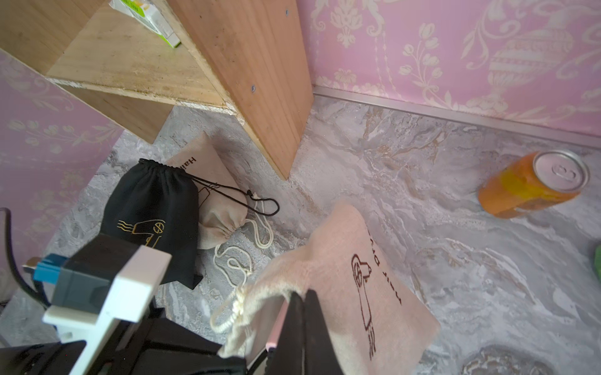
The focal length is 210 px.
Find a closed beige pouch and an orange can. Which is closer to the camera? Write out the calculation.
Closed beige pouch: at (216, 198), depth ≈ 38.7 cm
Orange can: at (533, 185), depth ≈ 25.7 cm
Depths: 25.7 < 38.7
Answer: orange can
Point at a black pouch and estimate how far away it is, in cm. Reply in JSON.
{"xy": [153, 214], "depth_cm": 35.1}
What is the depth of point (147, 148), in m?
0.550
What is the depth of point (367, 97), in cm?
47.4
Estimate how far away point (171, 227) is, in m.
0.337
